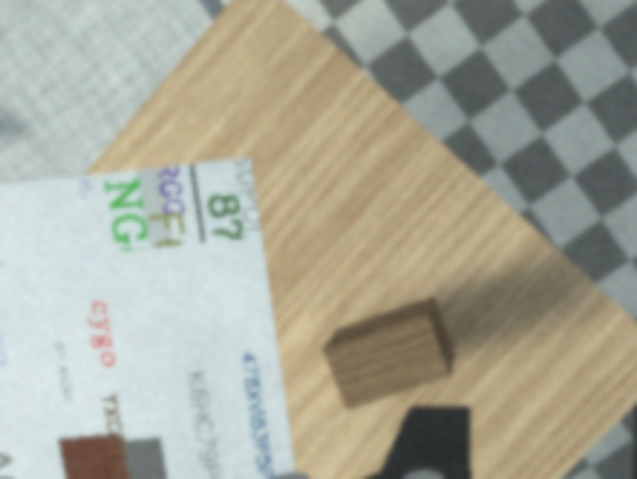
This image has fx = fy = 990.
> Is the block at x=390, y=353 at less than 10 inches from the camera?
A. No
B. Yes
A
> Find the distance between the point at x=338, y=85 and the camera.
A. 22.7 inches
B. 14.5 inches
B
> Can you tell how far the point at x=142, y=82 is from the camera?
A. 1.6 inches
B. 3.4 inches
C. 7.2 inches
D. 15.1 inches
D
> Find the distance between the point at x=551, y=428 and the camera.
A. 10.2 inches
B. 14.6 inches
C. 21.0 inches
B
